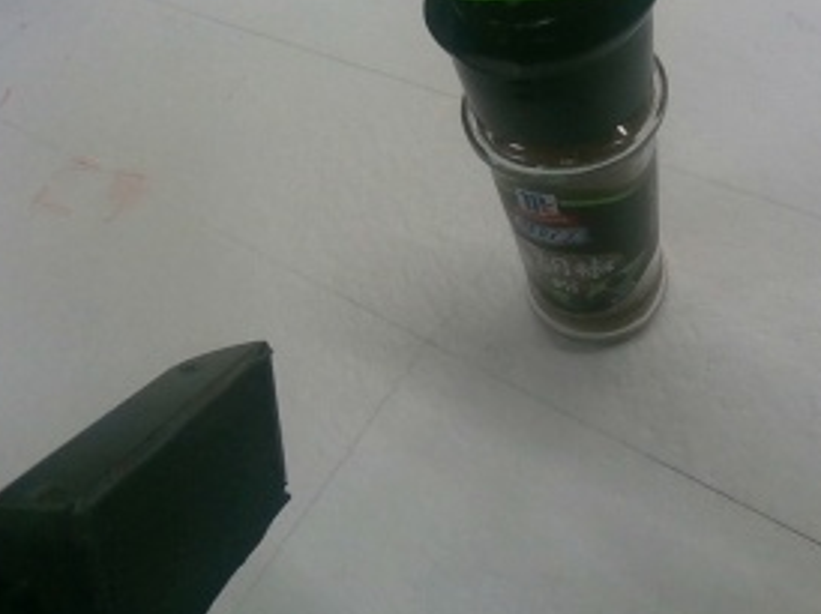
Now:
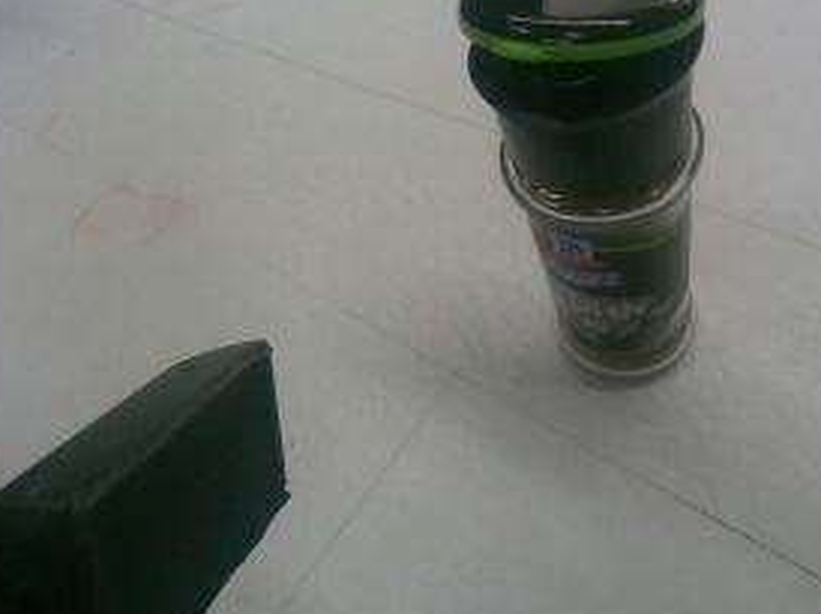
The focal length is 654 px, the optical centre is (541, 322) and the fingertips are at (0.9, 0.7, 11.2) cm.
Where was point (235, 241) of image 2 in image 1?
[199, 214]
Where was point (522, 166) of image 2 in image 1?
[484, 118]
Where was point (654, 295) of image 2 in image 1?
[623, 251]
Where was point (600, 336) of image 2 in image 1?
[570, 297]
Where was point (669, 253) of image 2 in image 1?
[637, 206]
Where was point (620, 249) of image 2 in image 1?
[586, 202]
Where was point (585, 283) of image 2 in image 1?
[552, 239]
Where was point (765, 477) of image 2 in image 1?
[737, 434]
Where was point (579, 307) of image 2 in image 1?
[548, 265]
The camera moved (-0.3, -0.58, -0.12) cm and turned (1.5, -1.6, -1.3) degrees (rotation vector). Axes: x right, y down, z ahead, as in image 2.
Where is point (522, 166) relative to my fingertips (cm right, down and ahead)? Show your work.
In image 1: (484, 118)
Lens distortion: small
Corrected for the turn = (484, 118) rotated by (-1.5, 1.6, 1.3) degrees = (507, 136)
Disparity in y = 136 - 166 = -30 px
Pixels from centre = 136 - 322 = -186 px
Depth = (focal length * move down - pixels from centre * move ahead) / disparity = (654 * (-0.58) - (-186) * (-0.12)) / (-30) = (-379.32 - 22.32) / (-30) = -401.64 / (-30) = 13.4 cm
Right of the camera = (x - centre x) * depth / focal length = (522 - 541) * 13.4 / 654 = -0.4 cm
Down from the camera = (y - centre y) * depth / focal length = (166 - 322) * 13.4 / 654 = -3.2 cm
From the fingertips = (right, down, depth) - fingertips = (-0.4, -3.2, 13.4) - (0.9, 0.7, 11.2) = (-1.3, -3.9, 2.2) cm
Between the fingers? no
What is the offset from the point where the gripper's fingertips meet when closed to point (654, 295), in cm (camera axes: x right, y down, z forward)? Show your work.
In image 1: (623, 251)
Lens distortion: small
Corrected for the turn = (623, 251) rotated by (-1.5, 1.6, 1.3) degrees = (643, 270)
Disparity in y = 270 - 295 = -25 px
Pixels from centre = 270 - 322 = -52 px
Depth = (focal length * move down - pixels from centre * move ahead) / disparity = (654 * (-0.58) - (-52) * (-0.12)) / (-25) = (-379.32 - 6.24) / (-25) = -385.56 / (-25) = 15.4 cm
Right of the camera = (x - centre x) * depth / focal length = (654 - 541) * 15.4 / 654 = 2.7 cm
Down from the camera = (y - centre y) * depth / focal length = (295 - 322) * 15.4 / 654 = -0.6 cm
From the fingertips = (right, down, depth) - fingertips = (2.7, -0.6, 15.4) - (0.9, 0.7, 11.2) = (1.8, -1.3, 4.2) cm
Between the fingers? no
